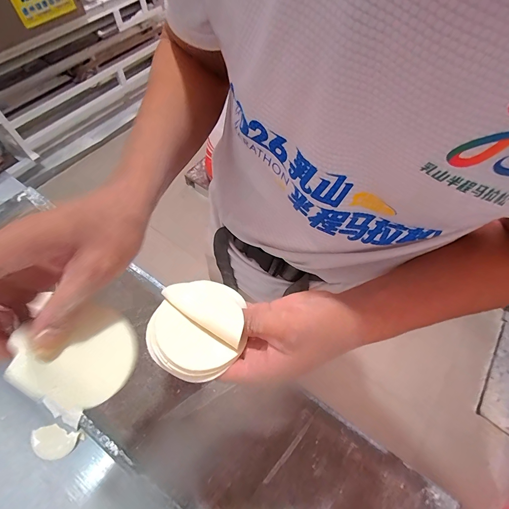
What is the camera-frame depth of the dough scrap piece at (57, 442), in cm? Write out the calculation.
Edges: (30, 438), (84, 438)
True size parallel to the image plane ≈ 8.9 cm
Apparent size = 84 - 30 = 54 px
Focal length ≈ 300 px
Depth = focal length × true size / apparent size = 300 × 8.9 / 54 = 49.4 cm
